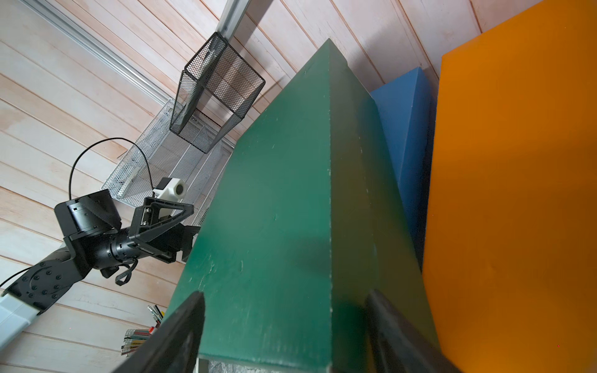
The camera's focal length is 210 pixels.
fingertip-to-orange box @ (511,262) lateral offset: right 14.9 centimeters
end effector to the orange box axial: 4.2 centimeters
